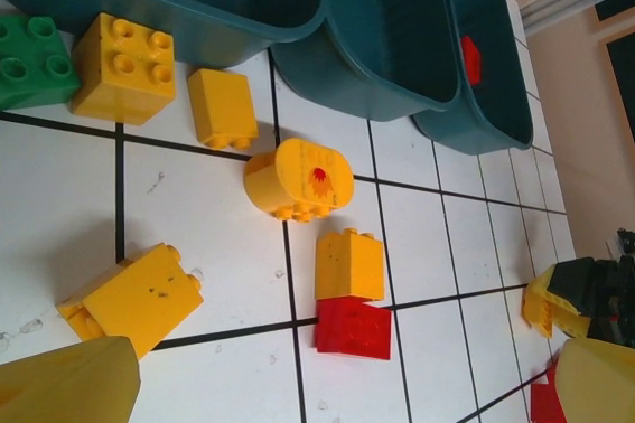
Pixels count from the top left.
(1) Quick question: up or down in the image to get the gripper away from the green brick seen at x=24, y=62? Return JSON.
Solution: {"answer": "down"}
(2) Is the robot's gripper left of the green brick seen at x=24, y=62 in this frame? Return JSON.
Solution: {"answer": false}
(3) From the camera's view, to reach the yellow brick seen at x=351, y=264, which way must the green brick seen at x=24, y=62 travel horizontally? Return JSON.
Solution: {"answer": "right"}
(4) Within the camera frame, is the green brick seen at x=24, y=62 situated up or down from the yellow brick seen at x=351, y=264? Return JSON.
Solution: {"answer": "up"}
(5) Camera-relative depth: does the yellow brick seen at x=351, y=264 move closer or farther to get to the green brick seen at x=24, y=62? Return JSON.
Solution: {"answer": "closer"}
